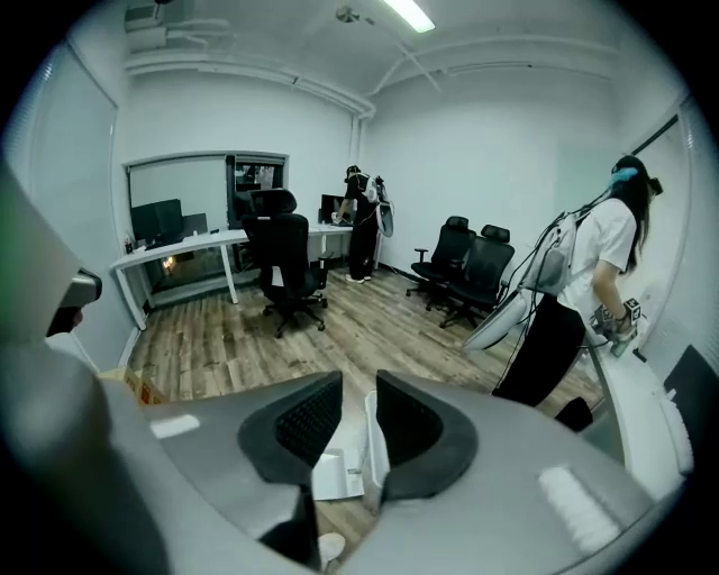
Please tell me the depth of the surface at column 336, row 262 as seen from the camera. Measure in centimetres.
Maybe 335.9 cm.

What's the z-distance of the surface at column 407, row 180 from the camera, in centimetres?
235.4 cm or so.

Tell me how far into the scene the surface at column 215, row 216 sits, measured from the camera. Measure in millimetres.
The depth is 1802 mm.

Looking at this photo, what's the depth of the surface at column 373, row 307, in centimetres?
Its depth is about 198.2 cm.

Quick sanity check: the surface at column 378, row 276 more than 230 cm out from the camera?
yep

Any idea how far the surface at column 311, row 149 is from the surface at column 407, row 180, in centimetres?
About 155.5 cm, straight-line.

